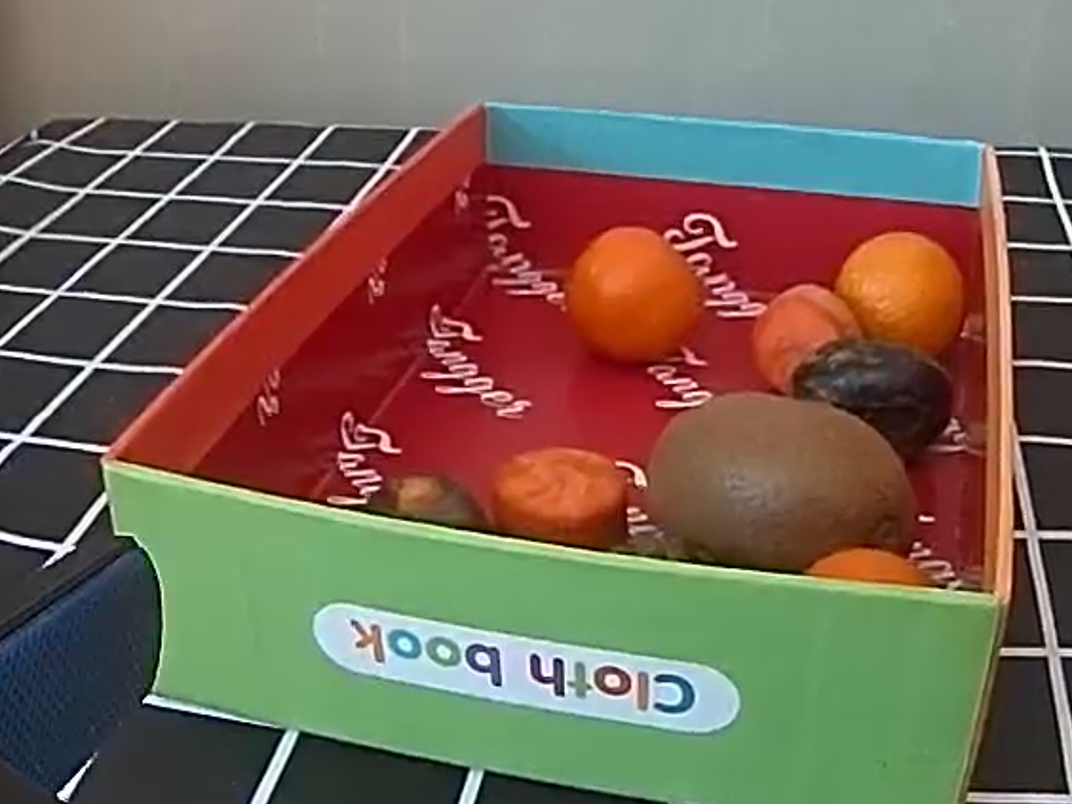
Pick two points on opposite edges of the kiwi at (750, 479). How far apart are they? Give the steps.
Physical span ~ 5.7 cm
Edges: (647, 467), (913, 499)
Span in pixels = sqrt((913 - 647)**2 + (499 - 467)**2) = 268 px
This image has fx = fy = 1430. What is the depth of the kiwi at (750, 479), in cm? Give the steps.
Depth = focal length * physical span / span in pixels = 1430 * 5.7 / 268 = 30.4 cm
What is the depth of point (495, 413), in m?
0.388
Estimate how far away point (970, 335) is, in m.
0.397
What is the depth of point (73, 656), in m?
0.112
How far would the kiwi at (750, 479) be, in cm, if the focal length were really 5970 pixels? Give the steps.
Depth = focal length * physical span / span in pixels = 5970 * 5.7 / 268 = 127.0 cm
